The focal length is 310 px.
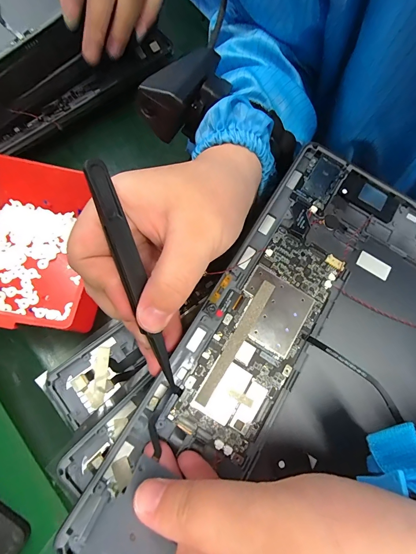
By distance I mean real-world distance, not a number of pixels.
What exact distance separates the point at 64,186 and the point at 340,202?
22.6 cm

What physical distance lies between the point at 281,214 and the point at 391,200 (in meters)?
0.074

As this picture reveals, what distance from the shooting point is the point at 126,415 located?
0.595 feet

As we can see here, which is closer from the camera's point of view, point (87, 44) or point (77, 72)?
point (87, 44)

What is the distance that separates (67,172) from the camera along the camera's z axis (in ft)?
0.869

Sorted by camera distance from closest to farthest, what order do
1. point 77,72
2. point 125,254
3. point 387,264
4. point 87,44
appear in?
point 125,254 → point 387,264 → point 87,44 → point 77,72

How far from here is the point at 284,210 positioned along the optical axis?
0.629ft

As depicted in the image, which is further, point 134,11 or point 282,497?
point 134,11

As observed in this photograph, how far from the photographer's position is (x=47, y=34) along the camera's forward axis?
0.236 metres

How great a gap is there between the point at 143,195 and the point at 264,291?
0.083 meters

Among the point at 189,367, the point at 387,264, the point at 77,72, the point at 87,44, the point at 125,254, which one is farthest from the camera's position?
the point at 77,72

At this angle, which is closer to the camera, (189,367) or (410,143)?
(189,367)

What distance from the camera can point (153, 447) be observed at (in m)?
0.143

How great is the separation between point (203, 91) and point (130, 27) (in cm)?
12.2

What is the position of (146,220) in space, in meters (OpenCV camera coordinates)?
(-0.029, -0.027, 0.147)

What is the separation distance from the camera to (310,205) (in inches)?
7.57

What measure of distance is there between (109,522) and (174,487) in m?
0.024

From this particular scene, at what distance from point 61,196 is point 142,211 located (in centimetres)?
17.0

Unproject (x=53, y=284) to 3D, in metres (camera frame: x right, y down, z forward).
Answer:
(-0.133, 0.007, 0.267)

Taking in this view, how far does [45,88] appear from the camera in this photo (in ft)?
0.865

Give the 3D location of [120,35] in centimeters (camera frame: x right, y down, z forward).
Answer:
(-7.1, -19.6, 25.1)

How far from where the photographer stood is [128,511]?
0.371 ft

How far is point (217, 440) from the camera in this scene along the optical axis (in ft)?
0.511
